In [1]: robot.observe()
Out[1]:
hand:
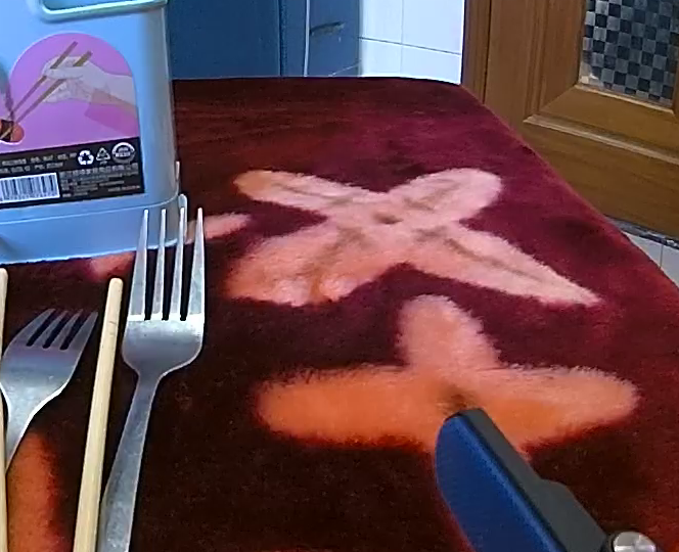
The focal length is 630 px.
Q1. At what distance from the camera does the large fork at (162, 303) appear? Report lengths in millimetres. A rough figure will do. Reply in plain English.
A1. Its depth is about 206 millimeters.

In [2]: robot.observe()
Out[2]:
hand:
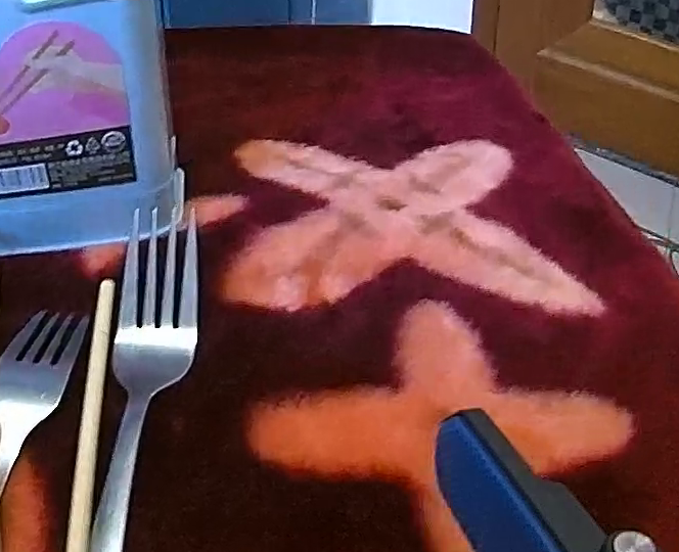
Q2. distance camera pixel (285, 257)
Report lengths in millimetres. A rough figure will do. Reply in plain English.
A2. 234 millimeters.

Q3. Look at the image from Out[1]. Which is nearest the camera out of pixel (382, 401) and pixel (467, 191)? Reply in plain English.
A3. That's pixel (382, 401).

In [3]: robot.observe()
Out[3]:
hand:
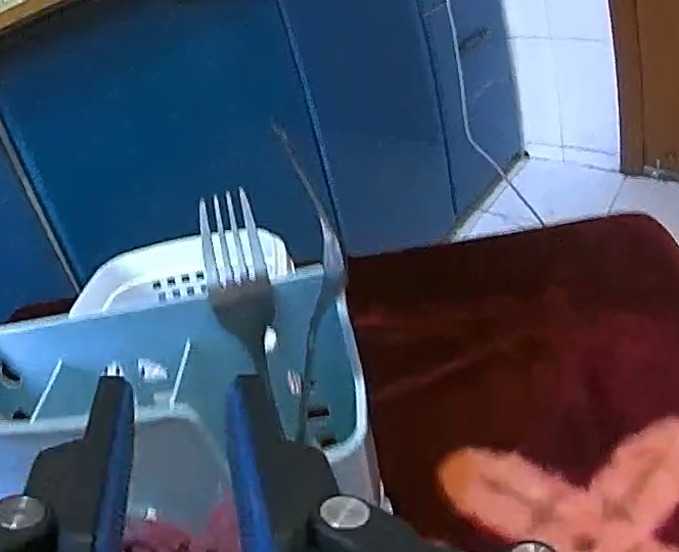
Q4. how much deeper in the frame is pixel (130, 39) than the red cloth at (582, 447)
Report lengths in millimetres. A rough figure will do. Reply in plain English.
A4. Something like 413 millimeters.

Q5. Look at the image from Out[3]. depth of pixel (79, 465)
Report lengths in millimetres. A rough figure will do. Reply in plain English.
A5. Looks like 86 millimeters.

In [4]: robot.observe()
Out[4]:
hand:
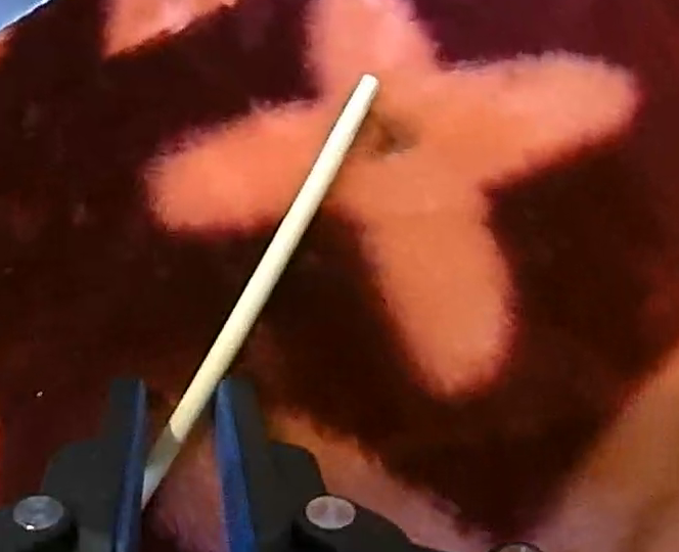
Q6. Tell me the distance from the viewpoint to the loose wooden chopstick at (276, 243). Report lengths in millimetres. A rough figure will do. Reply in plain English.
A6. The camera is 130 millimeters from the loose wooden chopstick at (276, 243).

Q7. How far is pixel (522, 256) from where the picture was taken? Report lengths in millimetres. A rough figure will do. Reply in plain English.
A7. Maybe 122 millimeters.

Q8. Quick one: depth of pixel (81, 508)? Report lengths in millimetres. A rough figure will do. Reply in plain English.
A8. About 80 millimeters from the camera.

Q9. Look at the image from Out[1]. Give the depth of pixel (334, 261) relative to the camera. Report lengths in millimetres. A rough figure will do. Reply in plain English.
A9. Around 244 millimeters.

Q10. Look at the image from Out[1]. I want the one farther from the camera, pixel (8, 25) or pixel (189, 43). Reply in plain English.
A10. Pixel (189, 43) sits farther back.

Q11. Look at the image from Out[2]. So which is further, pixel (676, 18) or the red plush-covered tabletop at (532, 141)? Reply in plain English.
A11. Pixel (676, 18).

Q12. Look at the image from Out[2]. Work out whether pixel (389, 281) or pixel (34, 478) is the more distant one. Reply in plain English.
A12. Pixel (389, 281), I'd say.

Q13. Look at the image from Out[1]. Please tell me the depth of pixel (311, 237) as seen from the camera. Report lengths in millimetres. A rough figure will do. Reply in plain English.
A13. I'd say 260 millimeters.

